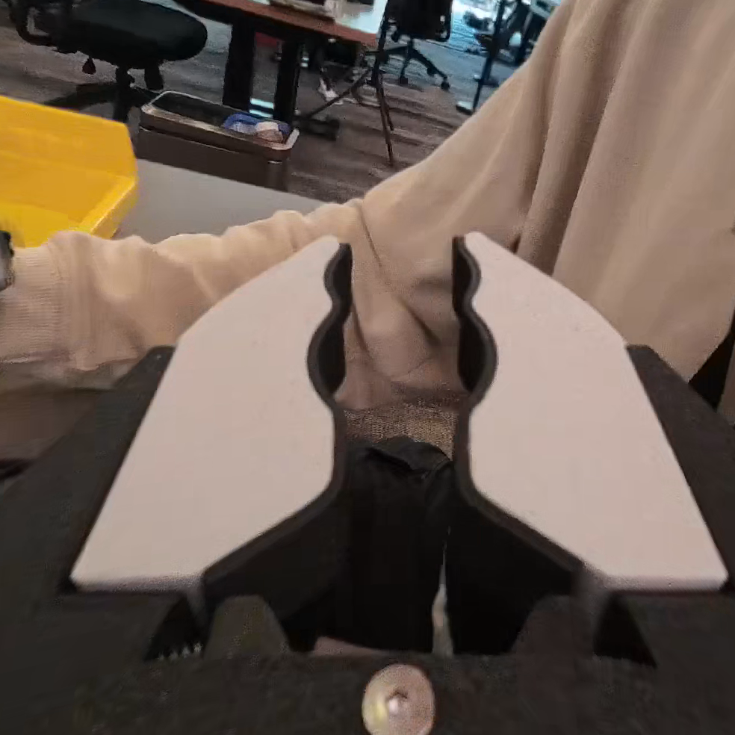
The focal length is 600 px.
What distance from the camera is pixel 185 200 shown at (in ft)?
2.265

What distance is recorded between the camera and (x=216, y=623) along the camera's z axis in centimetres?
6.3

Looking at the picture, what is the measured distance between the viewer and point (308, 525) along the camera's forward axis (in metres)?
0.072

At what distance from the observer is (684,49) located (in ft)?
0.842

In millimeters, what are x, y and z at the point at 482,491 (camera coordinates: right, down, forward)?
(14, 14, 73)

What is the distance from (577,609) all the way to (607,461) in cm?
2.0

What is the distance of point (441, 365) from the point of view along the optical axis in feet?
1.397

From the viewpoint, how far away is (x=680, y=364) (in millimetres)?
267

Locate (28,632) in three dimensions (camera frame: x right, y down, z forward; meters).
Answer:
(-0.032, 0.024, 0.064)

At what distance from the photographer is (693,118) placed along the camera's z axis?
0.255 meters

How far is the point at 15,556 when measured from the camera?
0.071 meters

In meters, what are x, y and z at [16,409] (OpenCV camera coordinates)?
(-0.229, 0.022, 0.425)

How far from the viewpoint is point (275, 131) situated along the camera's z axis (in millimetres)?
1727
